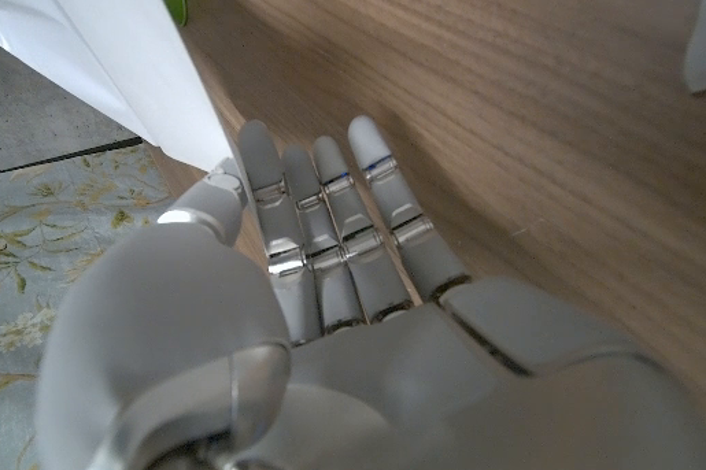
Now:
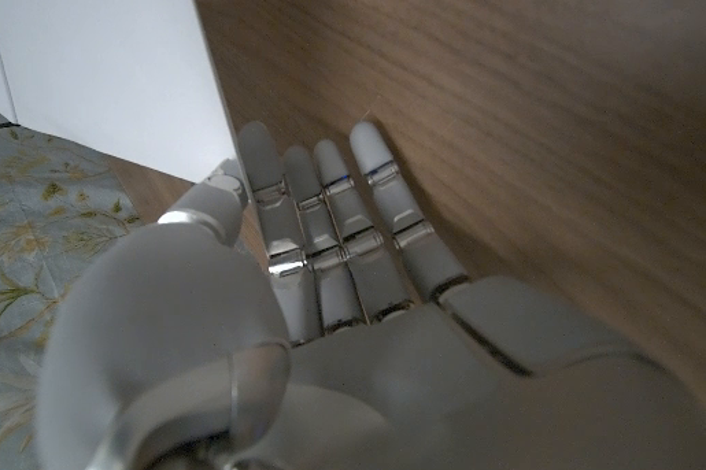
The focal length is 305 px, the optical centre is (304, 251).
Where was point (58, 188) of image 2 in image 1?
[125, 215]
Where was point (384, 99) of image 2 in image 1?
[545, 222]
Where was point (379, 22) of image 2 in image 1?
[550, 147]
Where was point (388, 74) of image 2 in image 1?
[555, 200]
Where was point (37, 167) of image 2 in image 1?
[107, 195]
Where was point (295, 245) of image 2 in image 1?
moved
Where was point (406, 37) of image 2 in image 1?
[590, 170]
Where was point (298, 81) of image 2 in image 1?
[421, 176]
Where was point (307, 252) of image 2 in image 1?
moved
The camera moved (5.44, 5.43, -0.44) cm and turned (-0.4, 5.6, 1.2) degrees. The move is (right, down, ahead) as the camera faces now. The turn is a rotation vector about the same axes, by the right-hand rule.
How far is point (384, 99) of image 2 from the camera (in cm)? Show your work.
Match in image 1: (545, 222)
Lens distortion: small, but non-square pixels can throw off triangulation
Estimated depth ~ 15.1 cm
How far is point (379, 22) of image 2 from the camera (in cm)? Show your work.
Match in image 1: (550, 147)
Lens distortion: small, but non-square pixels can throw off triangulation
Estimated depth ~ 14.1 cm
